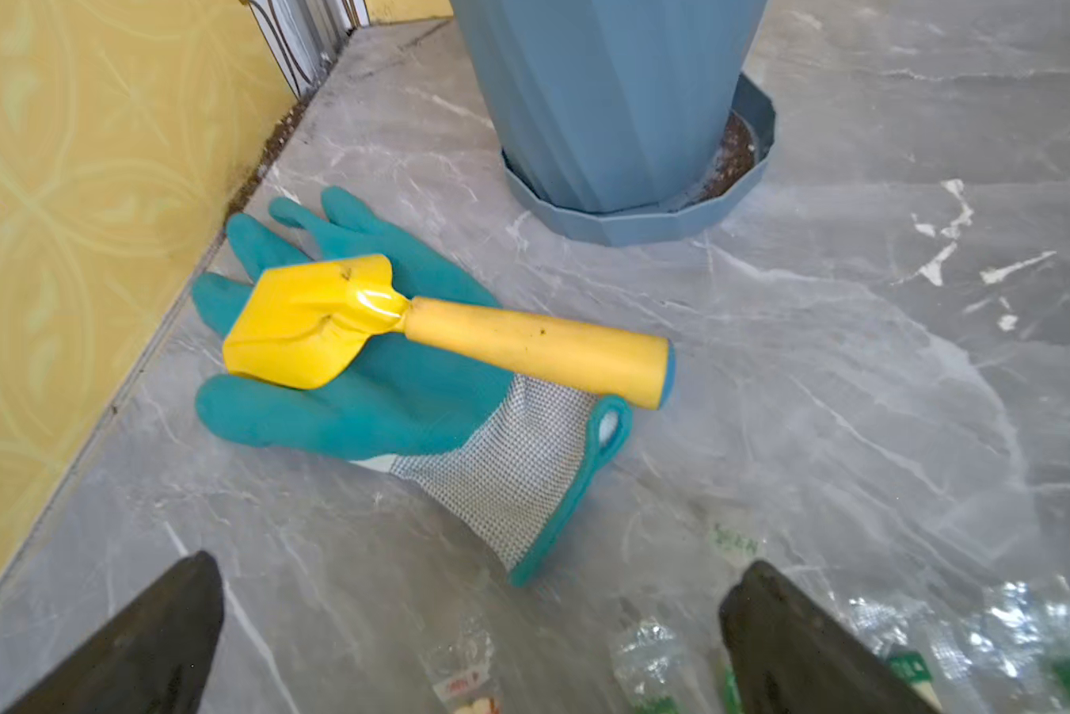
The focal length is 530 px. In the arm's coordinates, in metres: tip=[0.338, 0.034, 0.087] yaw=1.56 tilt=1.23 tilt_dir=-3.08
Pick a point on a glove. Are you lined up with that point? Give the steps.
Glove: at (504, 443)
Where the gripper would land, going straight down: (518, 680)
Gap right in the image ~ -0.001 m
Gap up in the image ~ 0.071 m
Image right, in the arm's axes = (cos(yaw), sin(yaw)) = (cos(1.56), sin(1.56)) = (0.011, 1.000)
Image up, in the arm's axes = (-sin(yaw), cos(yaw)) = (-1.000, 0.011)
Move = gap right * image right + gap up * image up = -0.001 * (0.011, 1.000) + 0.071 * (-1.000, 0.011) = (-0.071, 0.000) m
Goal = tip + move = (0.338, 0.034) + (-0.071, 0.000) = (0.267, 0.034) m
Length of the move = sqrt((-0.071)**2 + 0.000**2) = 0.071 m
Lined up (within 0.02 m)? 0.071 >= 0.02, so no
